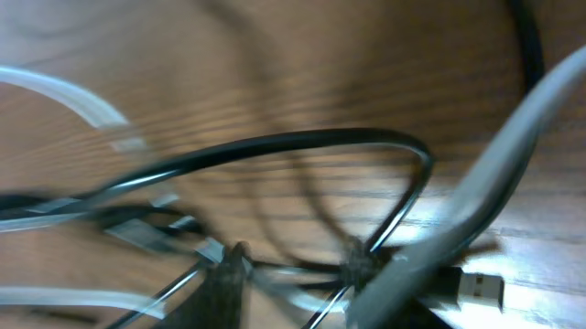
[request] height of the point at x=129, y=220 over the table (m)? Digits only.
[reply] 0.000
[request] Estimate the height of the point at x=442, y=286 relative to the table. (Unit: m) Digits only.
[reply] 0.016
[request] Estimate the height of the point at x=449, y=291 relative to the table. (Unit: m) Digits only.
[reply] 0.017
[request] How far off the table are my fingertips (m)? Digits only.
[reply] 0.049
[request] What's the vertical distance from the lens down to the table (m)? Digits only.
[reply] 0.121
